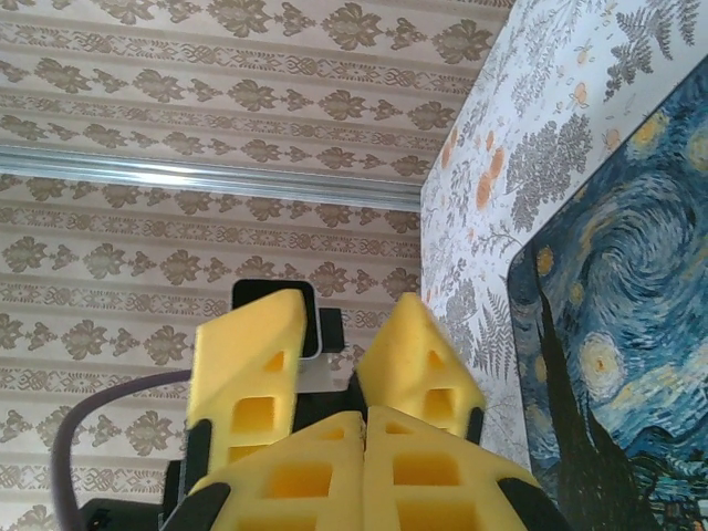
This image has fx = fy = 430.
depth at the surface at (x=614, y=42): 0.271 m
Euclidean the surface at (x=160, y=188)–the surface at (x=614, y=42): 0.781 m
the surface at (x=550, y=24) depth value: 0.354 m
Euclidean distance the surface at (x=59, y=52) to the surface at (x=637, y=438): 0.744 m
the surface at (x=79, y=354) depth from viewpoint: 0.722 m
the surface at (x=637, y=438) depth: 0.129 m
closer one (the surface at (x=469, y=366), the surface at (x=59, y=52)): the surface at (x=469, y=366)
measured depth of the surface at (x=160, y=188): 0.832 m
